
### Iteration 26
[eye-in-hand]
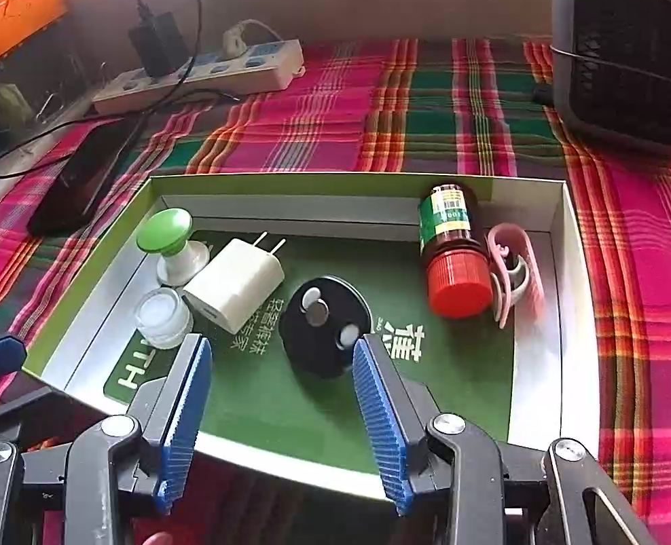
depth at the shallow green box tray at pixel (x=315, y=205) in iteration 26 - 9 inches

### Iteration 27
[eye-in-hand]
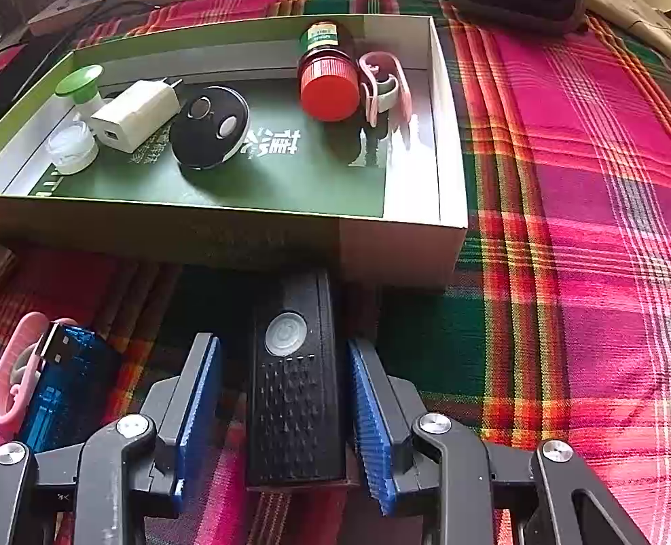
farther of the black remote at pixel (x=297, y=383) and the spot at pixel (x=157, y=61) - The spot at pixel (x=157, y=61)
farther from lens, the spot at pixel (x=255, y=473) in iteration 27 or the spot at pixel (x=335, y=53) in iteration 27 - The spot at pixel (x=335, y=53) in iteration 27
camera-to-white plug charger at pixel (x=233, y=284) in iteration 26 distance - 8 inches
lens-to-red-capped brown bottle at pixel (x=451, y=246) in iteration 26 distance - 7 inches
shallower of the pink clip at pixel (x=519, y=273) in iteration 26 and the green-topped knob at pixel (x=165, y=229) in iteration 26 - The pink clip
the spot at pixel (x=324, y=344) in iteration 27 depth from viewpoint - 4 inches
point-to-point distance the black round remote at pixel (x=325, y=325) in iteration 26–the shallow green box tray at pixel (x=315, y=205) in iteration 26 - 3 inches
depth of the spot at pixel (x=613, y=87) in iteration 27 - 9 inches
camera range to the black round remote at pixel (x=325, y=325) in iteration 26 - 7 inches
